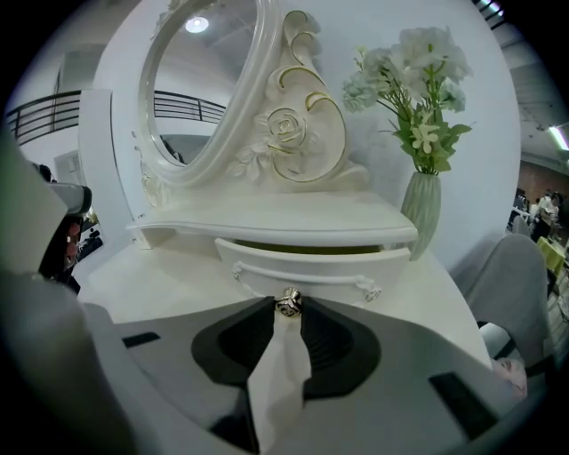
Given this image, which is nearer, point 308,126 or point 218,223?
point 218,223

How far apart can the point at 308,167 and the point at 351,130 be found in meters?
0.085

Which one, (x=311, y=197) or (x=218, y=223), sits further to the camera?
(x=311, y=197)

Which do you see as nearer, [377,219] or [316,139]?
[377,219]

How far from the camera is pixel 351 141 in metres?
0.162

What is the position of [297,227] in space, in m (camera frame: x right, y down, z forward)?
(0.008, -0.001, 0.104)

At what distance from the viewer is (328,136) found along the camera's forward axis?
0.165m

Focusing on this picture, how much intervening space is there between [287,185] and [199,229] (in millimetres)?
152

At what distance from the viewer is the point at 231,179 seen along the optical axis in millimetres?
254

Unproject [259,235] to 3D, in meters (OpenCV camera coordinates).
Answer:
(-0.023, 0.005, 0.111)

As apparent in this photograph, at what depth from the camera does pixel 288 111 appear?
0.158 metres

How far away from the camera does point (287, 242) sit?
0.103 metres

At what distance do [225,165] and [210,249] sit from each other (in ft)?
0.606

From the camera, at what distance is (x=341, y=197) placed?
17.0 cm

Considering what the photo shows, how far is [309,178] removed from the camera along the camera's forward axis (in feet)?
0.663

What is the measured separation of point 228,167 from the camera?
0.240 meters

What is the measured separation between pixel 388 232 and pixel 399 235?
10 millimetres

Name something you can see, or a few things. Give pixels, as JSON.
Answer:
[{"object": "small drawer", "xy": [311, 262]}]
